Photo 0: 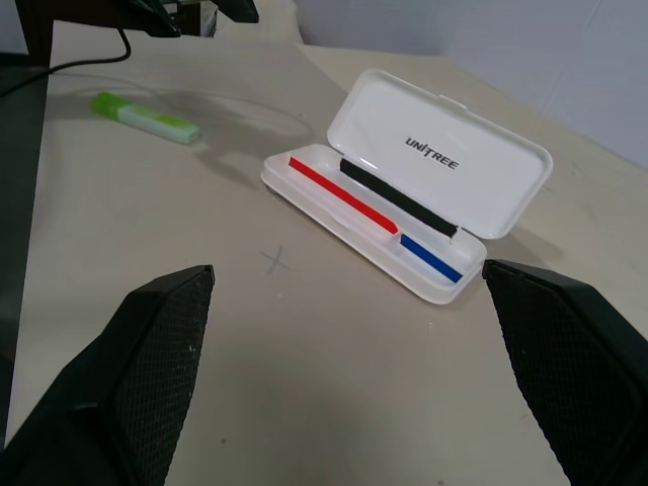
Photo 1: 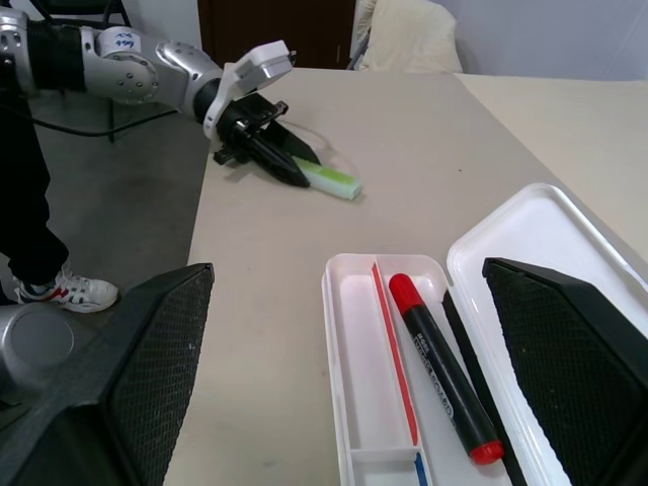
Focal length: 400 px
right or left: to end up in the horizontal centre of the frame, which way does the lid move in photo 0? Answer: left
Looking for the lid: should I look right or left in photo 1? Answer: right
